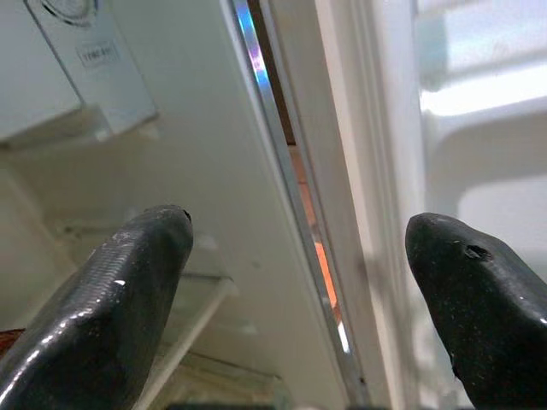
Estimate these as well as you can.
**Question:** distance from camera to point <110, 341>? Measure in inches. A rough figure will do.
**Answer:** I'd say 2 in.

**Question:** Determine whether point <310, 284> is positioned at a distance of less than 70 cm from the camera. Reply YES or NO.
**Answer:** YES

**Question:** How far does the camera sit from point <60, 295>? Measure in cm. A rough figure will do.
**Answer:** Roughly 6 cm from the viewpoint.

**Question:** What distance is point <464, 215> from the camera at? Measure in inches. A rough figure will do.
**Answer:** 9 in.

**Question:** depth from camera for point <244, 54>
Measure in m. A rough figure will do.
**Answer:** I'd estimate 0.22 m.

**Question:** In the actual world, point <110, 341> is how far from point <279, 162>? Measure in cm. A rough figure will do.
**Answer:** Straight line: 21 cm.

